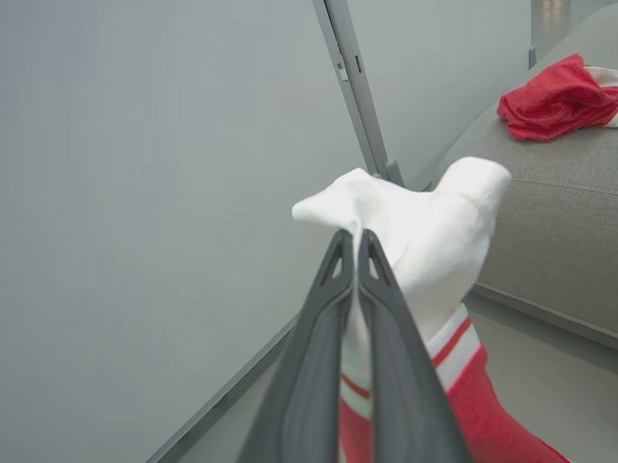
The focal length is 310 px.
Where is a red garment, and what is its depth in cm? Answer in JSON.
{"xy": [564, 101], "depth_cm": 41.6}
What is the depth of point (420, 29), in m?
0.770
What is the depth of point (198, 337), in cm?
60.1
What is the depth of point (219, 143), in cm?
53.3
